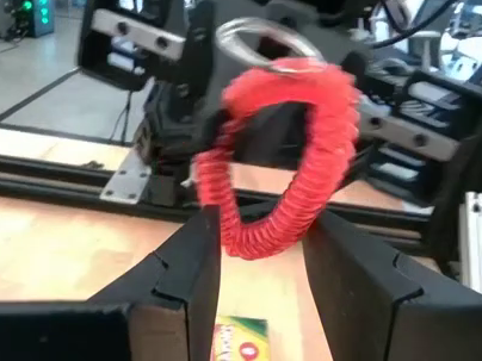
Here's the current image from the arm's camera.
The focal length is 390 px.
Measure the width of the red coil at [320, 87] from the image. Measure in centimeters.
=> approximately 3.4 cm
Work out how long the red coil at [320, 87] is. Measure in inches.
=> approximately 2.2 in
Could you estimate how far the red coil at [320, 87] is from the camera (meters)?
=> approximately 0.091 m
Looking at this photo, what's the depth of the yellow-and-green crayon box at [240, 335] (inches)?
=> approximately 14.2 in
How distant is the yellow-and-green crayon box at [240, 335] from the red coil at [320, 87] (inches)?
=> approximately 13.0 in
